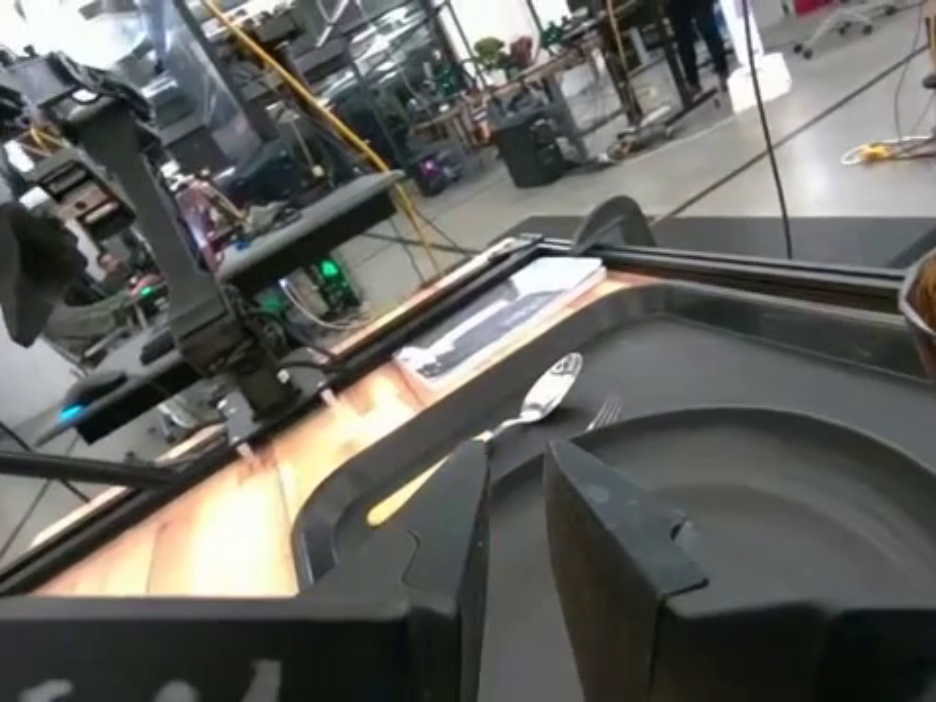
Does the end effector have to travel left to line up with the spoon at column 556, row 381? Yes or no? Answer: no
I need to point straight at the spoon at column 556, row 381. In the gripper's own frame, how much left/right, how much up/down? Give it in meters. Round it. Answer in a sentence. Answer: Aligning the claw with the spoon at column 556, row 381 in gripper coordinates takes 0.07 meters right and 0.14 meters down.
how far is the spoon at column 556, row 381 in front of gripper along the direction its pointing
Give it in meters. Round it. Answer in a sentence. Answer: The spoon at column 556, row 381 lies ahead of the gripper tips, along the gripper axis, by 0.38 meters.
